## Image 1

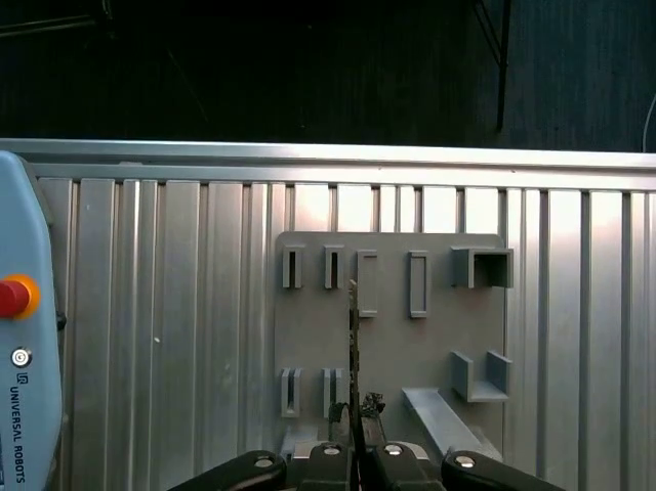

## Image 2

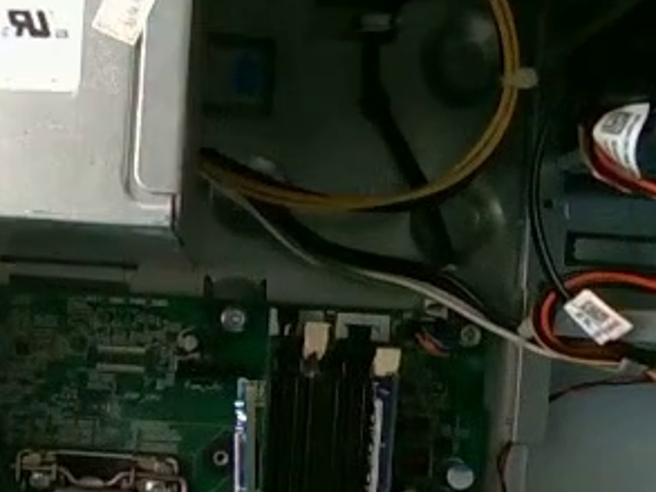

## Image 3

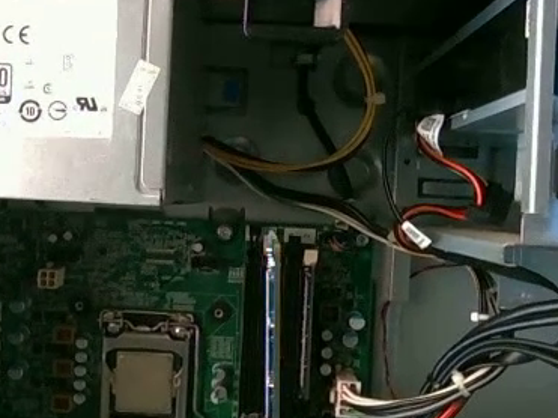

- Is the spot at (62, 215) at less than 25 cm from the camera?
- No
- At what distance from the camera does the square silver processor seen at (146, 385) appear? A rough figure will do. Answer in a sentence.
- The square silver processor seen at (146, 385) sits 31 cm from the camera.
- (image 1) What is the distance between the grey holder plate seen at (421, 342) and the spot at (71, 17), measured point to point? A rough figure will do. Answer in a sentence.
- Going straight from the grey holder plate seen at (421, 342) to the spot at (71, 17) covers 128 cm.
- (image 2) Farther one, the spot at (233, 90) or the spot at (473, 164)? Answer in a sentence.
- Of the spot at (233, 90) and the spot at (473, 164), the camera is farther from the spot at (233, 90).
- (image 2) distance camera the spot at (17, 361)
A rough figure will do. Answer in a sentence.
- Relative to the camera, the spot at (17, 361) sits at a depth of 26 cm.
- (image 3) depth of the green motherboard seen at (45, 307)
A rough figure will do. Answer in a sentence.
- The image puts the green motherboard seen at (45, 307) at a depth of 31 cm.
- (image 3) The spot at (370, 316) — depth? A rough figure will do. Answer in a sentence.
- The spot at (370, 316) is at a depth of 32 cm.
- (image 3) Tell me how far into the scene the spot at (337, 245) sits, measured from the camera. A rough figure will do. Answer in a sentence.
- The range from the camera to the spot at (337, 245) is 32 cm.
